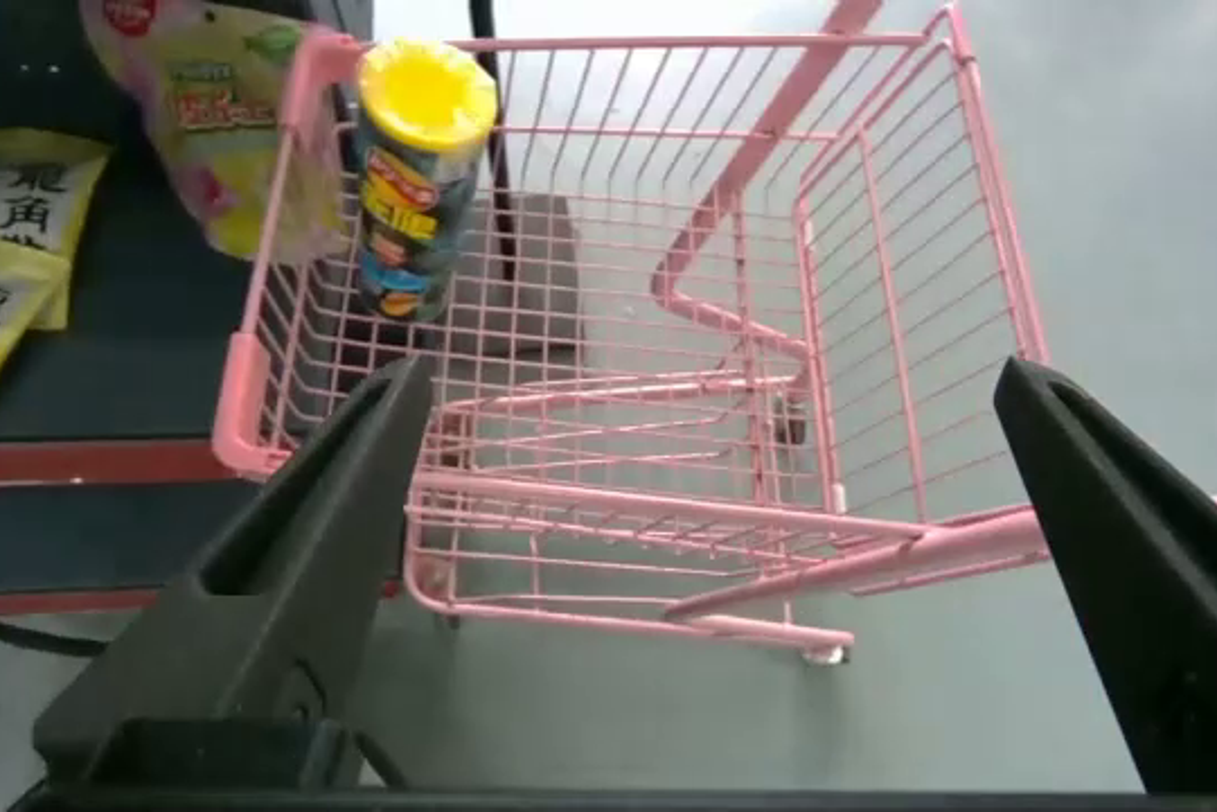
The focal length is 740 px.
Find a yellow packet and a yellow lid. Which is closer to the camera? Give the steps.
Yellow packet: at (16, 177), depth ≈ 62.9 cm
Yellow lid: at (427, 89), depth ≈ 37.8 cm
Comparison: 37.8 < 62.9
Closer: yellow lid
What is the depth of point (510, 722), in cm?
102.0
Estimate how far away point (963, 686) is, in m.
1.148
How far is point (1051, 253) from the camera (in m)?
1.491
